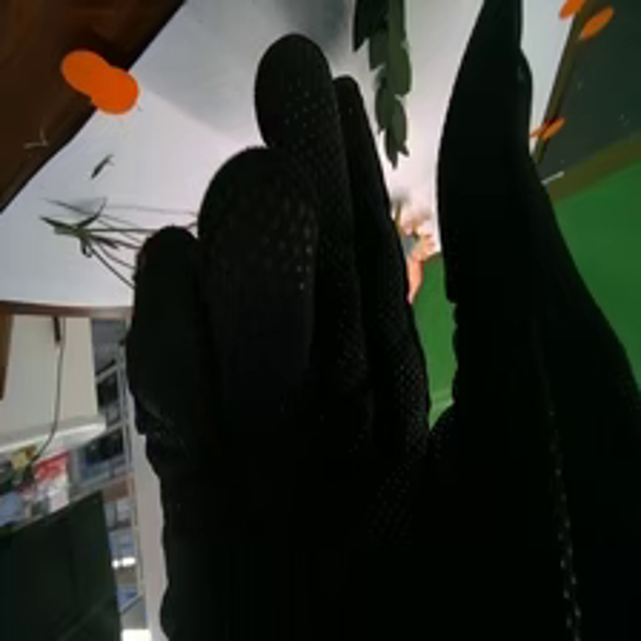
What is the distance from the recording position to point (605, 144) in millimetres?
313

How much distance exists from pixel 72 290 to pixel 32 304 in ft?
0.080

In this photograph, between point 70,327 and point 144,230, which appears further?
point 70,327

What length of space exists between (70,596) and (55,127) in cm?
88.0

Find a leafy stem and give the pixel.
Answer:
(390,78)

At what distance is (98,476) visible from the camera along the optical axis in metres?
3.782

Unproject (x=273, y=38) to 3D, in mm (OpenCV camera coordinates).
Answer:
(-17, -53, 108)

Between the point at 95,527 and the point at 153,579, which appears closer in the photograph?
the point at 95,527

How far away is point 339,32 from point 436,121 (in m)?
0.090

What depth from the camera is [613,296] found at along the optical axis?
17.47 inches

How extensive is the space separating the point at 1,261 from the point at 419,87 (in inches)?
8.34

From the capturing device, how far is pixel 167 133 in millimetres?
126

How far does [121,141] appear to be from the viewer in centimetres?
12.2

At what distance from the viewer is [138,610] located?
347.6cm

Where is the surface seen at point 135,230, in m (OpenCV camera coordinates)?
(-0.101, -0.027, 0.173)

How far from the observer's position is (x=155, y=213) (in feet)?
0.547

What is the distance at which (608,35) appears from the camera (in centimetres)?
17.2

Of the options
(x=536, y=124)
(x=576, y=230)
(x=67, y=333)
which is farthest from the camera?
(x=67, y=333)
